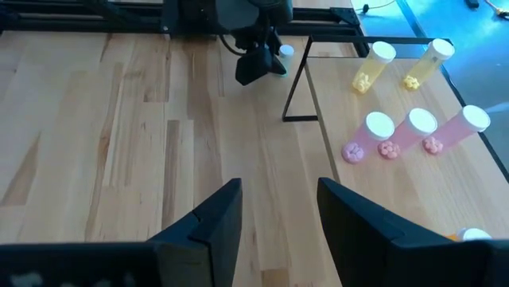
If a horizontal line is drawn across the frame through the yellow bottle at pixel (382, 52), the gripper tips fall below it.
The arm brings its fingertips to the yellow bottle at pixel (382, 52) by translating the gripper 12.1 centimeters right, 5.1 centimeters up and 19.6 centimeters forward.
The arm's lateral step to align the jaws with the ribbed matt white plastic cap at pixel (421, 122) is 13.6 centimeters right.
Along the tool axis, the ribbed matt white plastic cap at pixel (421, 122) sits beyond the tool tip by 12.8 centimeters.
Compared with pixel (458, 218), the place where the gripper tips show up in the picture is higher.
